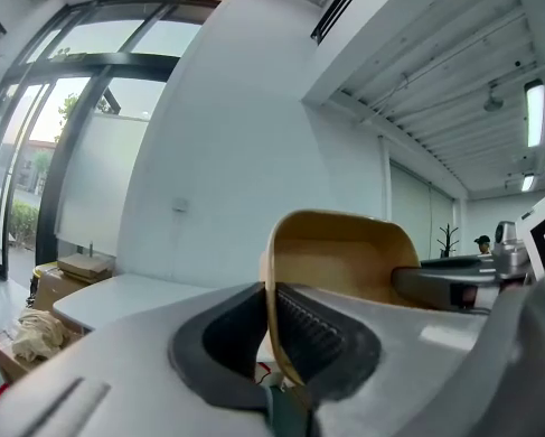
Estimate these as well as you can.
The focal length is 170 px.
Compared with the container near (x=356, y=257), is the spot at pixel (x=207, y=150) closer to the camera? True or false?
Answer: false
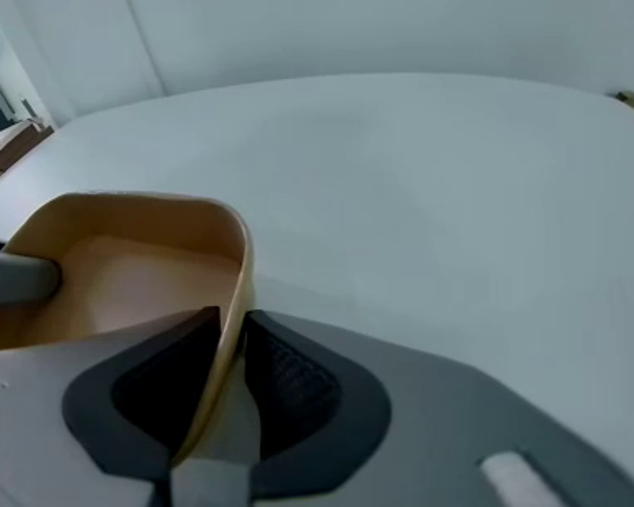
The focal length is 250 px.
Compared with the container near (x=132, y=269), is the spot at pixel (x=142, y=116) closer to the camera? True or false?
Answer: false
